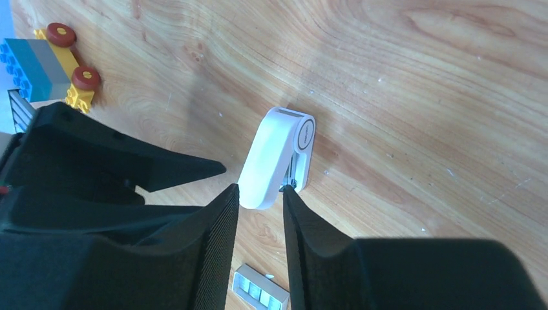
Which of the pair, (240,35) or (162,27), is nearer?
(240,35)

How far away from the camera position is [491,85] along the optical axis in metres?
0.131

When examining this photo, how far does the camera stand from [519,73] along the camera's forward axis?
124 millimetres

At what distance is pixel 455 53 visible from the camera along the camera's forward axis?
13.5 centimetres

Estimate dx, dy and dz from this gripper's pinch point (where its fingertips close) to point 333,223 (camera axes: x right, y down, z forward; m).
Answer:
(0.052, 0.033, 0.056)

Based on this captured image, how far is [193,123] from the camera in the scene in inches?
10.38

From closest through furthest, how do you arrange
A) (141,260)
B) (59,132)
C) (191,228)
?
(141,260) < (191,228) < (59,132)

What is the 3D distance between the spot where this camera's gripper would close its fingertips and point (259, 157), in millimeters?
30

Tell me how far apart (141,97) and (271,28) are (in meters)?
0.181

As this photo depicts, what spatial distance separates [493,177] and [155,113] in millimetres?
288

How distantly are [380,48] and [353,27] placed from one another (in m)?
0.020

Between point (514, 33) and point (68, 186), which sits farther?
point (68, 186)

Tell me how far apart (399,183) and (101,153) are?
20.0 centimetres

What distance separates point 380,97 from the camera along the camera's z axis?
0.529 feet

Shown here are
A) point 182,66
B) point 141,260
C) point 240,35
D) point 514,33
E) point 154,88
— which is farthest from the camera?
point 154,88

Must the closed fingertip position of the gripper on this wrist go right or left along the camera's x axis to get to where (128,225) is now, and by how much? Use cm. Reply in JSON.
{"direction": "left", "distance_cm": 8.1}

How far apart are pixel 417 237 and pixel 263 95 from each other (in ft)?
0.466

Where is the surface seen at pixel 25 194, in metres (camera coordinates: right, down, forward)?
(-0.127, 0.021, 0.142)

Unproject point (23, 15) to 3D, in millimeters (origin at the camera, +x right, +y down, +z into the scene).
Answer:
(-373, -207, 415)

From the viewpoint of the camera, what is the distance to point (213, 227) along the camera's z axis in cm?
8.8

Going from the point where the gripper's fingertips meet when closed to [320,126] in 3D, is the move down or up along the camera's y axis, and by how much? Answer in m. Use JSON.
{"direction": "up", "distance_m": 0.038}

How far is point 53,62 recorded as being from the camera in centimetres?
32.4

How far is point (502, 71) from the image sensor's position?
12.7 cm

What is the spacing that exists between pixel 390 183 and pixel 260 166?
0.081 meters

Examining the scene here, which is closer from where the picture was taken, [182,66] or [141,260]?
[141,260]

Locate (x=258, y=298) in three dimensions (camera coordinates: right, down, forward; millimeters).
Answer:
(-12, 142, 271)

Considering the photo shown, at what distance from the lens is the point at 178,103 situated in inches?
10.54
